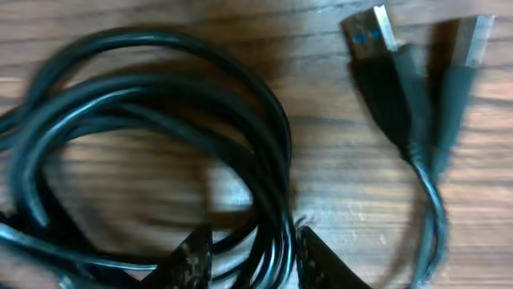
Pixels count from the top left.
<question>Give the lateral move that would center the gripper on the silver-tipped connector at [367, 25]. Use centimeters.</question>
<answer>3 to the right</answer>
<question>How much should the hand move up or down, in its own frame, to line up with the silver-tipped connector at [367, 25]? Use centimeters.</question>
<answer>7 up</answer>
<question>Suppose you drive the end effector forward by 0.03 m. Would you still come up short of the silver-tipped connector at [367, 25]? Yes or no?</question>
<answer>No</answer>
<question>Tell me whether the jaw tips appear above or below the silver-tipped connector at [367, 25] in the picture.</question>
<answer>Below</answer>
